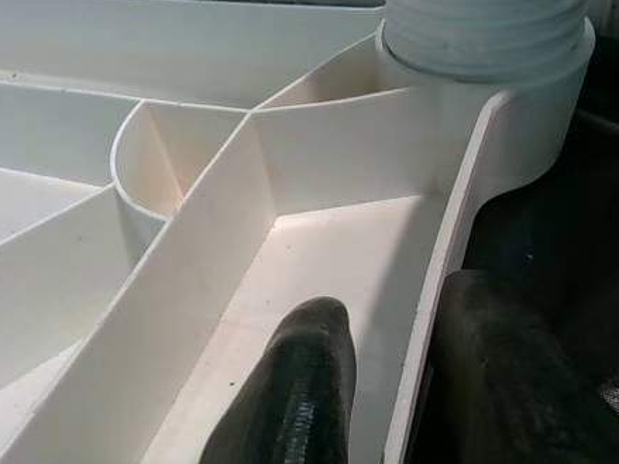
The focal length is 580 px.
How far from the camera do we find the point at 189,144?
0.518ft

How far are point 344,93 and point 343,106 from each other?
0.027 meters

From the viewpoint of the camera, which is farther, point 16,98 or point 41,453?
point 16,98

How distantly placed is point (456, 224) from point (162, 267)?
0.058 m

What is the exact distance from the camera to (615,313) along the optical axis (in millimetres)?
112

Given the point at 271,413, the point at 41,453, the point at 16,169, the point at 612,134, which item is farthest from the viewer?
the point at 16,169

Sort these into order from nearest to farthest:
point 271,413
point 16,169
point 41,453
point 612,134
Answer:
point 271,413, point 41,453, point 612,134, point 16,169

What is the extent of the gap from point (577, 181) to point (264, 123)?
7.9 cm

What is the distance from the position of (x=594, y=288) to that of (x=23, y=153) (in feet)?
0.580

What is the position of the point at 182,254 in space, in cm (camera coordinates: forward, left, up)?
(12.3, 2.7, -0.5)

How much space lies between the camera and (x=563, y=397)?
0.062 metres

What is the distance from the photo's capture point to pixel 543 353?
0.068 m

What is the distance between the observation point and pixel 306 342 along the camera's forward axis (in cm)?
7.6

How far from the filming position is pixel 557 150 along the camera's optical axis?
14.3 cm

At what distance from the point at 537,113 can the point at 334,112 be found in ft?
0.154

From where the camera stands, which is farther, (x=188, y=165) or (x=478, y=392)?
(x=188, y=165)

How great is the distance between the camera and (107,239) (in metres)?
0.140

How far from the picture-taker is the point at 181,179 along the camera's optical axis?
16.2cm

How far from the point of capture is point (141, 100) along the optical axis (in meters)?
0.157

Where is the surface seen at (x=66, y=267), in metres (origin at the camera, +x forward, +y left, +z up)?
(0.136, 0.056, -0.008)

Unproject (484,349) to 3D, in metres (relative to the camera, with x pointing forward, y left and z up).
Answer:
(0.071, -0.022, -0.015)

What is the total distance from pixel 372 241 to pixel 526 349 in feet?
0.262

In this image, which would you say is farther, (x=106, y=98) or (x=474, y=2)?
(x=106, y=98)
